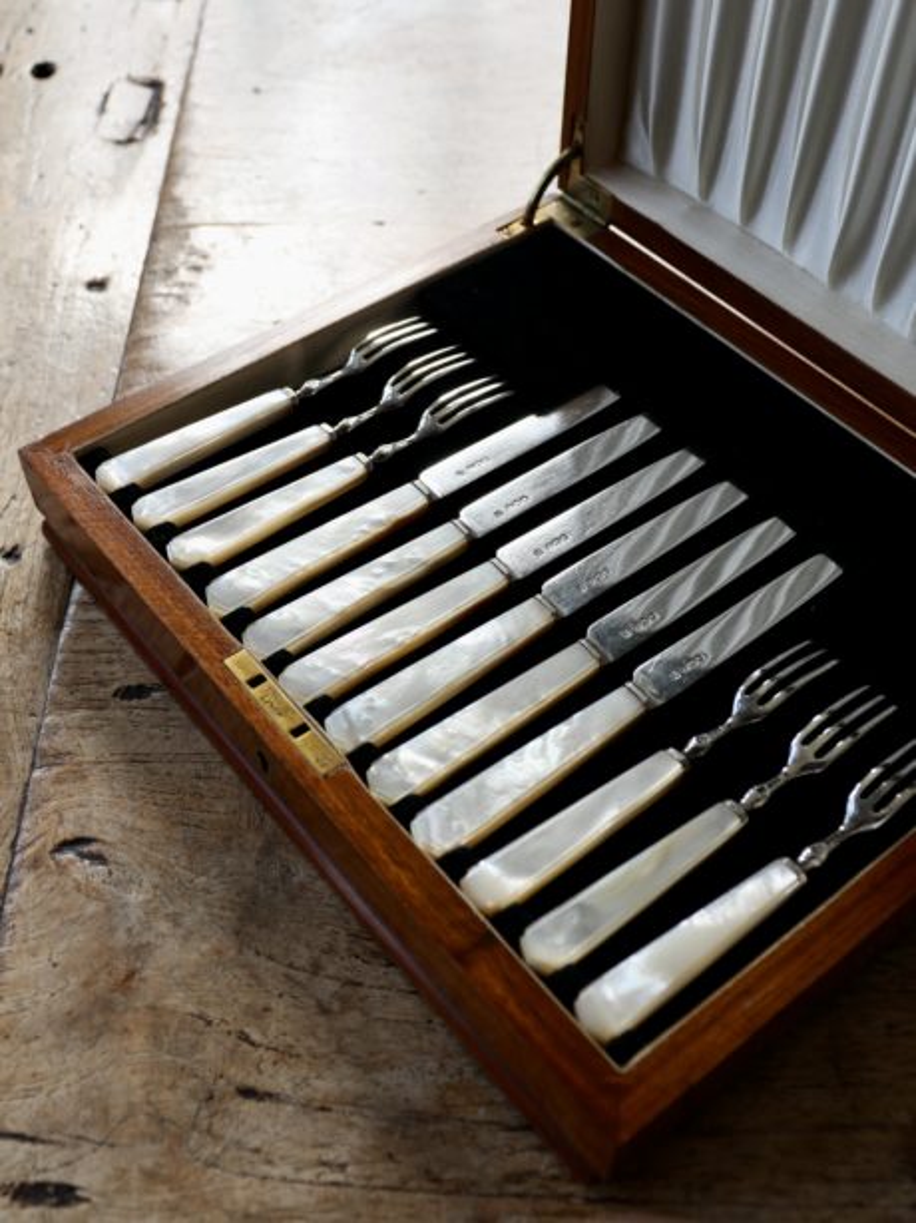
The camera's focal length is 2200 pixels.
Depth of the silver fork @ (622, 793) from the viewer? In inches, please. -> 24.0 inches, roughly.
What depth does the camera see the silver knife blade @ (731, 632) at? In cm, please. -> About 65.0 centimetres.
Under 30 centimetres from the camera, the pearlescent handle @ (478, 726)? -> no
